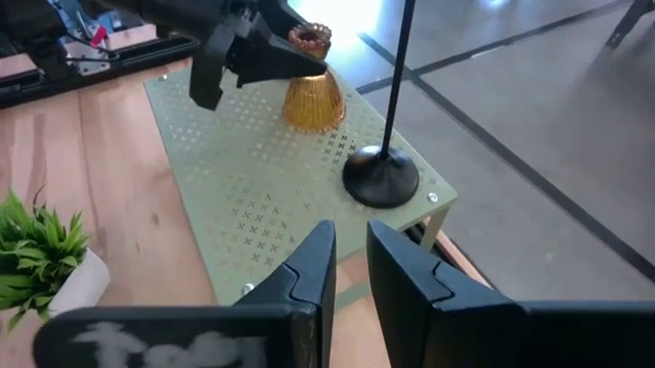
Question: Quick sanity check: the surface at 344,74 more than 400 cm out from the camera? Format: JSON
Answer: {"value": false}

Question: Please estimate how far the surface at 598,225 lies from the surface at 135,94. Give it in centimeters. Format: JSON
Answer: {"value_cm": 170}

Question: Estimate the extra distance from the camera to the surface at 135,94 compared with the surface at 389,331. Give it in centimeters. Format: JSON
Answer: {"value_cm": 52}

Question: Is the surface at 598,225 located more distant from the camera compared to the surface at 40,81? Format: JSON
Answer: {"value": true}

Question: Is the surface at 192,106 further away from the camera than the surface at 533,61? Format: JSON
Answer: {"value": false}

